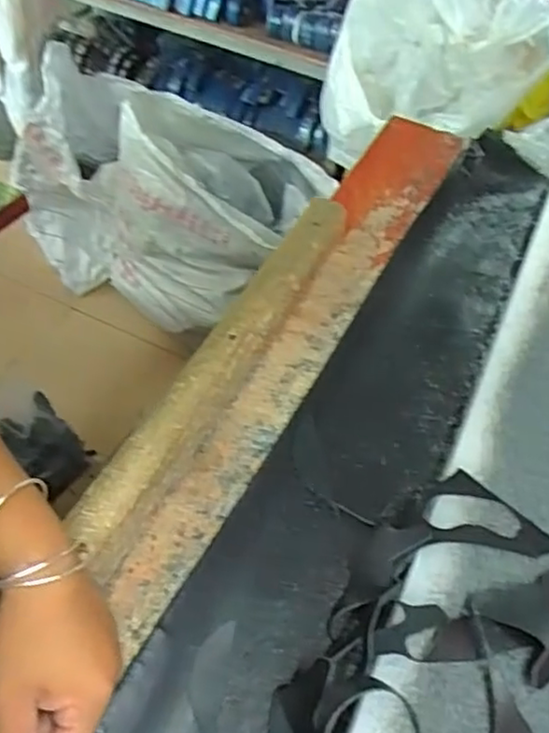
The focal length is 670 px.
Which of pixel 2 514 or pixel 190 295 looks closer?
pixel 2 514

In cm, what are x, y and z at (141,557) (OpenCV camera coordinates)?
(-9.8, 14.1, 49.2)

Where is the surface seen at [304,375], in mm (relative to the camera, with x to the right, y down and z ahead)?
(28, 9, 625)

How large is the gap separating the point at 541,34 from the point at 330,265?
3.338 feet

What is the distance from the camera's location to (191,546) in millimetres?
504

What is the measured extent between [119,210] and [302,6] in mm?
659

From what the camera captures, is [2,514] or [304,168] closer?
[2,514]

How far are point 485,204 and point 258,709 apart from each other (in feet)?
2.148

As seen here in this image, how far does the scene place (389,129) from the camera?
90.0 centimetres

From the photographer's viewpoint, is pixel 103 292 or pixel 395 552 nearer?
pixel 395 552

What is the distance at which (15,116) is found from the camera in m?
2.094

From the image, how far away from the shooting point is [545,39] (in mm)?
1403

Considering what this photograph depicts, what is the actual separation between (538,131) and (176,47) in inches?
42.07

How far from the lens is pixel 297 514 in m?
0.541

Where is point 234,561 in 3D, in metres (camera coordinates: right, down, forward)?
(-0.030, 0.146, 0.502)

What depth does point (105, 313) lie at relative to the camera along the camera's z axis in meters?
1.890

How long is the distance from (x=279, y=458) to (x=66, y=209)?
1503 mm

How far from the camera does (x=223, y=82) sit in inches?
70.51

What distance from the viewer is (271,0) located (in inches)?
61.71

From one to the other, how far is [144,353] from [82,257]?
34.4cm

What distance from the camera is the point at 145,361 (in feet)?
6.062

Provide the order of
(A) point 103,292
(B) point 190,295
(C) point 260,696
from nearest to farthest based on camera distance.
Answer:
1. (C) point 260,696
2. (B) point 190,295
3. (A) point 103,292

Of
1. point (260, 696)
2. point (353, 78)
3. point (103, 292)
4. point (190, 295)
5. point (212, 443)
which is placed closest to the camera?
point (260, 696)
